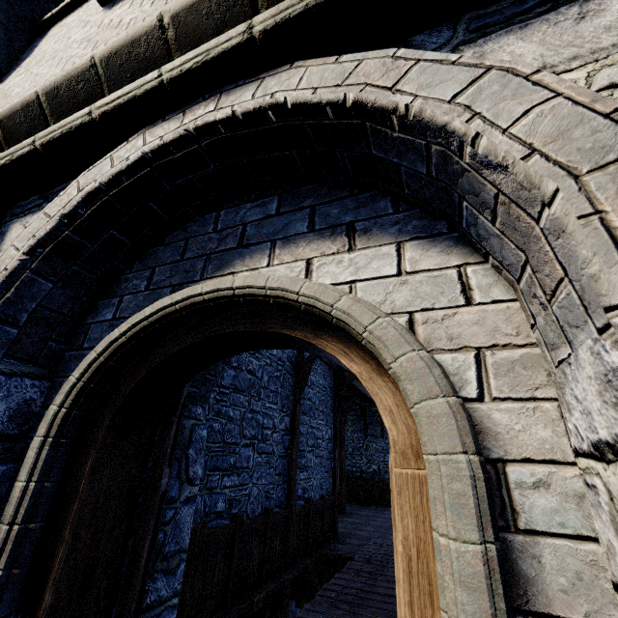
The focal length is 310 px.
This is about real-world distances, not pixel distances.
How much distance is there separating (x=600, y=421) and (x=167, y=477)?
2790mm

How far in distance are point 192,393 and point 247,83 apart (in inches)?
109

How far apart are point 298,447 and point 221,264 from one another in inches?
261

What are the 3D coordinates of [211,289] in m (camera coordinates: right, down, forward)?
(-0.52, -0.11, 1.67)

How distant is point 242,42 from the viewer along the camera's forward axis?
1.59 metres

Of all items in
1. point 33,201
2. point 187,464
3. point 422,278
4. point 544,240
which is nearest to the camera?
point 544,240

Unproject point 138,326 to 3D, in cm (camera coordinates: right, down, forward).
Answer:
(-100, 10, 181)

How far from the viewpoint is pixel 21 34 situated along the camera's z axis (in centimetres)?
383

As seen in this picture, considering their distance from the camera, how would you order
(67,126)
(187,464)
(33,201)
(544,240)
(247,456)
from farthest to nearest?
(247,456), (187,464), (33,201), (67,126), (544,240)

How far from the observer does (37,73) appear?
2.89 meters

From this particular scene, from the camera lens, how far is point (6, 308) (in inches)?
73.4

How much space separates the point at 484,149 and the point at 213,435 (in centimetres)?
500

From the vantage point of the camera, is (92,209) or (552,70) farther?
(92,209)

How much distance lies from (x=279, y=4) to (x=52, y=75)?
7.57 feet

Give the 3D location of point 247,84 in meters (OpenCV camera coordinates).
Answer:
(-0.33, -1.20, 1.65)

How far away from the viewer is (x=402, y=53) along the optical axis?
124 centimetres

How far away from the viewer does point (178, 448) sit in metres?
3.00

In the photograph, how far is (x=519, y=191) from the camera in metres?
0.88

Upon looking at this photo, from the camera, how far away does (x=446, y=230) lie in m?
1.43

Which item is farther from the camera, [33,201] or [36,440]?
[33,201]

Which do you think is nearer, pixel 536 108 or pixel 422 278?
pixel 536 108

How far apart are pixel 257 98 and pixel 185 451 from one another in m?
3.07

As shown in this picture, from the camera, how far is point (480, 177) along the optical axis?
1.01 m
